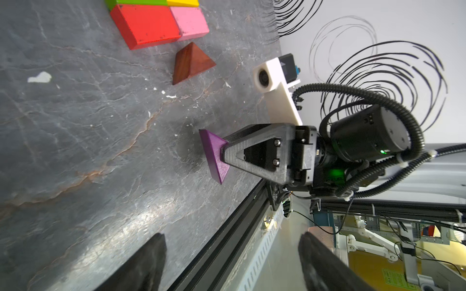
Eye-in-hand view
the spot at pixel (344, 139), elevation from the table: 15 cm
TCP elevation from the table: 9 cm
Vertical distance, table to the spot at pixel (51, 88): 0 cm
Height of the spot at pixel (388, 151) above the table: 19 cm
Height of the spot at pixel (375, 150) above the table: 18 cm
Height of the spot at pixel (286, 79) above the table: 10 cm
